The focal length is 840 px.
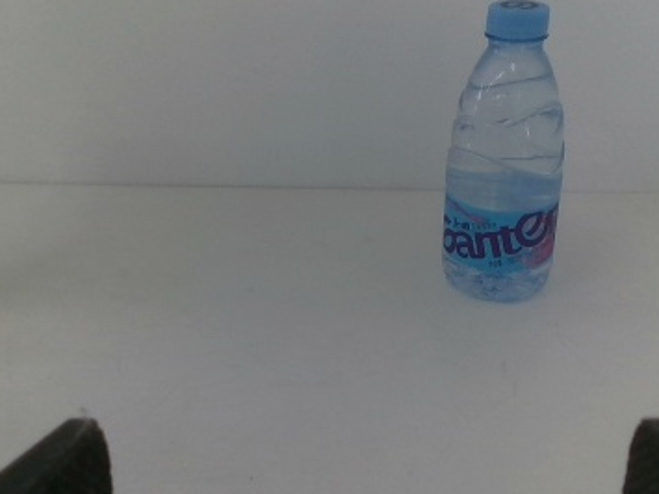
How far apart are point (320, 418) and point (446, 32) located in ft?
1.007

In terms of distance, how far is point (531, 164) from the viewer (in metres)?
0.448

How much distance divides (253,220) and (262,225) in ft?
0.041

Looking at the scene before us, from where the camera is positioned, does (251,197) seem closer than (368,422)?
No

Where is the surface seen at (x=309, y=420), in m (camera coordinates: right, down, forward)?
(-0.010, 0.082, 0.397)

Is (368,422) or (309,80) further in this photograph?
(309,80)

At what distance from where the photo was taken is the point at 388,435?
15.19 inches

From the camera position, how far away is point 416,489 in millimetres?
354

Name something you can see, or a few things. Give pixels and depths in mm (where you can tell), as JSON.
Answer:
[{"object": "worktop", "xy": [286, 351], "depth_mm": 451}, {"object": "water", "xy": [505, 155]}]

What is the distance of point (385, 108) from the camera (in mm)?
614

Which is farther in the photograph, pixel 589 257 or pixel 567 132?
pixel 567 132

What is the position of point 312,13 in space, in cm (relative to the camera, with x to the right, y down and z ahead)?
(-1.2, -16.1, 58.5)

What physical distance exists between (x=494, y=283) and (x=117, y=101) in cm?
32.2

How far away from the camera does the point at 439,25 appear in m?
0.582

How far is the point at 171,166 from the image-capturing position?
0.652 meters

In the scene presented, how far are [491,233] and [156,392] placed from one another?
0.197 metres

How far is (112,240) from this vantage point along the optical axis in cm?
57.0

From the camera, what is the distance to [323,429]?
391 mm
